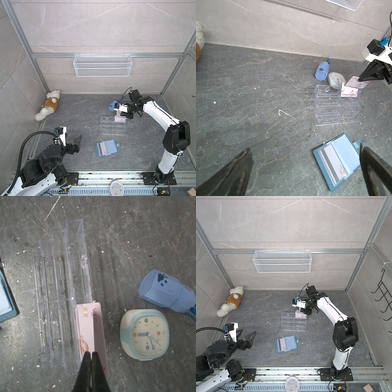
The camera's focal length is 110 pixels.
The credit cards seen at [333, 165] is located 0.288 m from the end effector's fingertips.
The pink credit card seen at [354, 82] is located 0.388 m from the end effector's fingertips.
